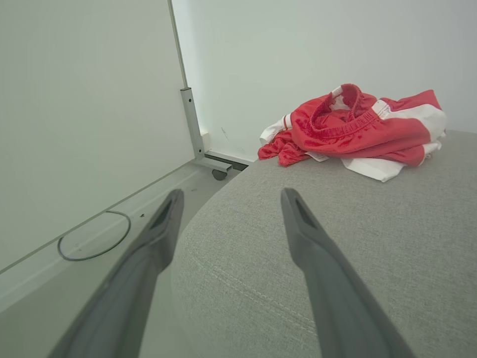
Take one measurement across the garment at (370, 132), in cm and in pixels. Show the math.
Real span ~ 25.8 cm
Opposite edges: (272, 125), (439, 138)
Span in pixels = sqrt((439 - 272)**2 + (138 - 125)**2) = 168 px
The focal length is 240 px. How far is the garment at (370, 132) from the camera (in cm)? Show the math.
Depth = focal length * real span / span in pixels = 240 * 25.8 / 168 = 36.9 cm
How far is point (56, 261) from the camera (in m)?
0.803
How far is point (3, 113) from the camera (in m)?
0.556
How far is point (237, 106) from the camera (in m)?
0.948
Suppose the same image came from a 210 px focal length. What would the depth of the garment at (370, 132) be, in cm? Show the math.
Depth = focal length * real span / span in pixels = 210 * 25.8 / 168 = 32.2 cm
